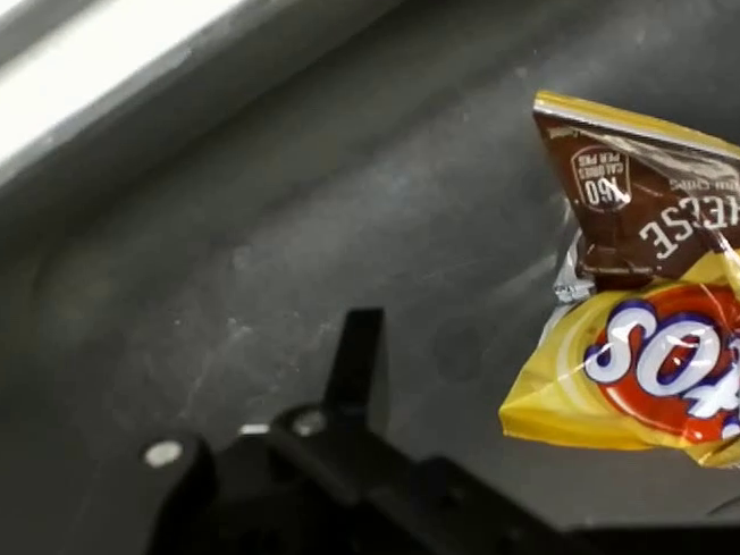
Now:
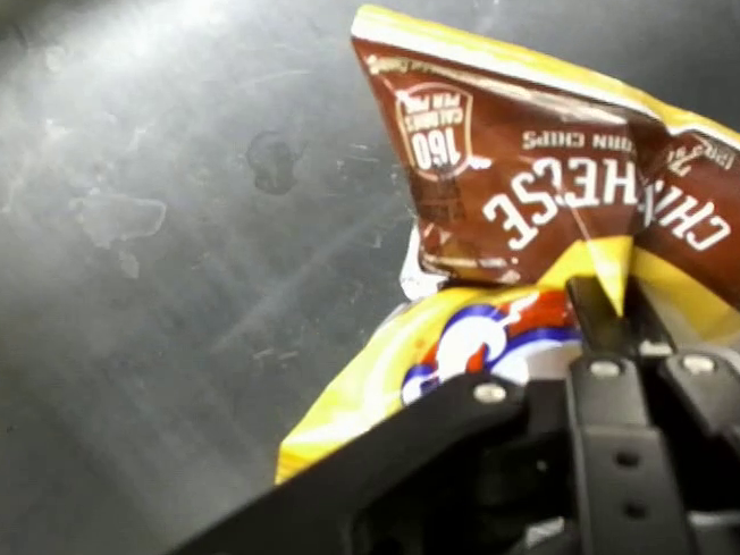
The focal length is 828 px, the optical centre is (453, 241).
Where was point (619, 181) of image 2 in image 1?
moved
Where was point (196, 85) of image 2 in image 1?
[384, 278]
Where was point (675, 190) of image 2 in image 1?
moved
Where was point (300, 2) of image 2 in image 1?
[493, 193]
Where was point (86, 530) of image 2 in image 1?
out of view
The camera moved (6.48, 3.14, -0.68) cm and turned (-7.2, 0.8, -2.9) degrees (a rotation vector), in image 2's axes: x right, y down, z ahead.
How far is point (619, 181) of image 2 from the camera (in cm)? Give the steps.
Match in image 1: it moved, so can't triangulate
Depth ≈ 16.0 cm
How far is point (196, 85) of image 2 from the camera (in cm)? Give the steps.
Match in image 1: (384, 278)
Lens distortion: small
With the camera's turn undone = (384, 278) rotated by (7.2, -0.8, 2.9) degrees = (373, 170)
Shift in x = 373 - 196 = 177 px
Pixels from centre = 373 - 453 = -80 px
Depth = (focal length · move right - pixels from centre · move ahead) / shift = (828 · 6.48 - (-80) · (-0.68)) / 177 = (5365.44 - 54.4) / 177 = 5311.04 / 177 = 30.0 cm
